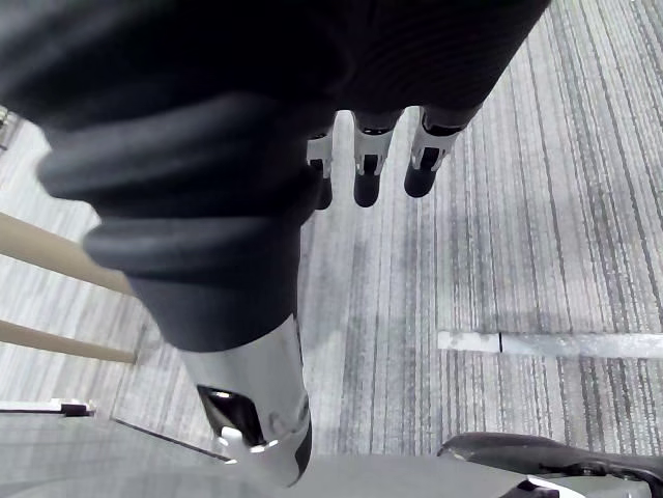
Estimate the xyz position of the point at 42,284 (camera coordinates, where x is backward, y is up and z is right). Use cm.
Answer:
(-114.3, -9.1, -102.6)

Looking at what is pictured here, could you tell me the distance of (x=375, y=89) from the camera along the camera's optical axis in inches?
2.92

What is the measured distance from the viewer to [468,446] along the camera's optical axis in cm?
29.1

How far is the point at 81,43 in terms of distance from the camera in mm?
34

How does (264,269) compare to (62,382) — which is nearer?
(264,269)

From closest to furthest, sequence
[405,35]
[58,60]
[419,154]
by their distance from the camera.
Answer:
[58,60], [405,35], [419,154]

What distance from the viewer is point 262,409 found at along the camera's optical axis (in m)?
0.063

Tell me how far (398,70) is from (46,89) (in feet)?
0.205

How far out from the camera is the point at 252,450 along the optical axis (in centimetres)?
6.7

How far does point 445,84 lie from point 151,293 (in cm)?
8.1

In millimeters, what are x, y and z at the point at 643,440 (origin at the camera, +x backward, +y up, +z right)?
(-243, -145, 257)

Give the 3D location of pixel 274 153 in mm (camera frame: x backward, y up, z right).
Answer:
(-44, 15, -7)

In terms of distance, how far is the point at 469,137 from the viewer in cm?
42.6

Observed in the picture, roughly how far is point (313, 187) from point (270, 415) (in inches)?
1.84

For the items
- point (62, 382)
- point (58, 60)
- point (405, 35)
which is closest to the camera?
point (58, 60)

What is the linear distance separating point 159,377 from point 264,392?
0.641m

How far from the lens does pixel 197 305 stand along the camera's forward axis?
0.163 ft

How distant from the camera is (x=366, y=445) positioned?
0.353m

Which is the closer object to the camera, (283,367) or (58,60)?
(58,60)

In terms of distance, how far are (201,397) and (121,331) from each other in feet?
2.631

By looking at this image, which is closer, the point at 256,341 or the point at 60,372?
the point at 256,341

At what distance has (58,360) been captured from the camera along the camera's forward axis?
852 mm

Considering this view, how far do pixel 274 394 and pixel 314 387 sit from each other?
37.8 cm
